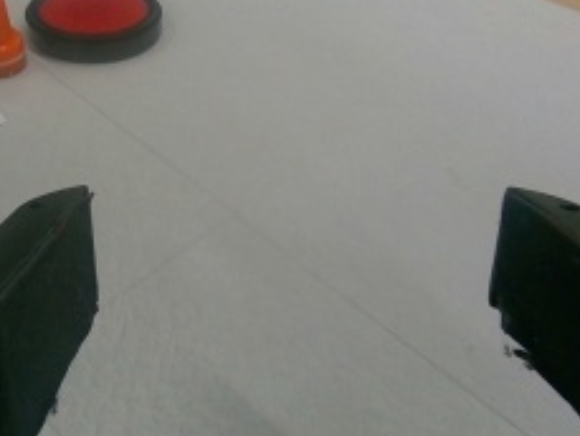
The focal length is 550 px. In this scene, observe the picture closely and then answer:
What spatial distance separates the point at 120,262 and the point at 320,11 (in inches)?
8.44

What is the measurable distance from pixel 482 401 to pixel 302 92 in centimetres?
15.9

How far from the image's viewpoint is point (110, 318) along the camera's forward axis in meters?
0.171

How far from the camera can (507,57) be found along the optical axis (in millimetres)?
316

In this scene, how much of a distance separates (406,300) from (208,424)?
0.258ft

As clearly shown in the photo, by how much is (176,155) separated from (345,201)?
7.2 centimetres

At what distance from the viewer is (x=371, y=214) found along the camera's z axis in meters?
0.218

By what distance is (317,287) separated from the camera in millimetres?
190

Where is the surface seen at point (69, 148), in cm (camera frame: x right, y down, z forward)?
(-9.1, -2.9, 22.0)

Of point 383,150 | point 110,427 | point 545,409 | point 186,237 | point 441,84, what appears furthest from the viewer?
point 441,84

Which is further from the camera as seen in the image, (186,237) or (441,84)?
(441,84)

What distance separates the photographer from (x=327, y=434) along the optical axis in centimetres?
15.7

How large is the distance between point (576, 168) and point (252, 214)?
150 millimetres

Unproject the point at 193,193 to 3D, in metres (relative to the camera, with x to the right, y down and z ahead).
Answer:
(-0.038, -0.010, 0.212)

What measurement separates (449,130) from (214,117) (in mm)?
110

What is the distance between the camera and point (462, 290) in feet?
0.654

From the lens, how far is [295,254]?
0.199 m

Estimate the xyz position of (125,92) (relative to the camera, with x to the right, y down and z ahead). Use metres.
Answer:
(-0.077, -0.059, 0.251)

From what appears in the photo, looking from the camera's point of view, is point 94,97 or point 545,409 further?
point 94,97

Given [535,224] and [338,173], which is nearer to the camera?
[535,224]

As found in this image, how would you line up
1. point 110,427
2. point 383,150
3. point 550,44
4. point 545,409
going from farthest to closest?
point 550,44, point 383,150, point 545,409, point 110,427

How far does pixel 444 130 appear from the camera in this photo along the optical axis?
0.261 m

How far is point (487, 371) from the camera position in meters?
0.179
